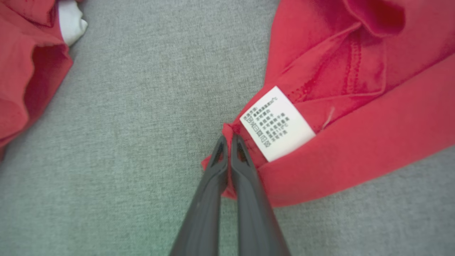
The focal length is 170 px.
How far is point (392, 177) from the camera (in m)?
0.086
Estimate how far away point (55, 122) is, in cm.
11.2
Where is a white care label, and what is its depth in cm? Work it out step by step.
Position in the image: (278, 137)
Opposite edges: (253, 140), (297, 109)
Size in pixels = √((297 - 253)² + (140 - 109)²) = 54 px
Actual size ≈ 2.6 cm
Distance from the camera = focal length × actual size / size in pixels = 170 × 2.6 / 54 = 8.2 cm
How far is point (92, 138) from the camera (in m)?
0.107
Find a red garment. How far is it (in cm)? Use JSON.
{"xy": [360, 64], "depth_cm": 9.2}
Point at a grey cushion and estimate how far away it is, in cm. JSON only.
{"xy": [101, 170], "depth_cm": 10.3}
